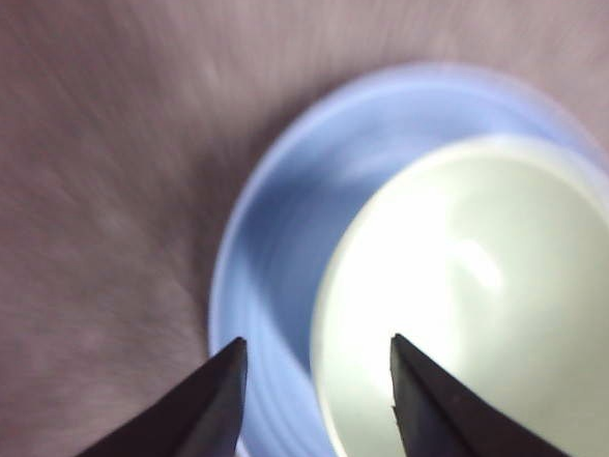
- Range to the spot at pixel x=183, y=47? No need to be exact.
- The camera is 20 cm from the spot at pixel x=183, y=47.
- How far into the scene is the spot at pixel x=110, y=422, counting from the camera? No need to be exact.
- I'd estimate 18 cm.
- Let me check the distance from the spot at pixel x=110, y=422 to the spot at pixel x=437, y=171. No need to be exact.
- About 15 cm, straight-line.
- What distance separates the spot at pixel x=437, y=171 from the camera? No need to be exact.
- About 17 cm from the camera.
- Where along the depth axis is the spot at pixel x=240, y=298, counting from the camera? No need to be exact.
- The spot at pixel x=240, y=298 sits about 18 cm away.
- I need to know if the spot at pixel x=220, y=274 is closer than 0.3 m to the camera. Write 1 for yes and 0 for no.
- 1
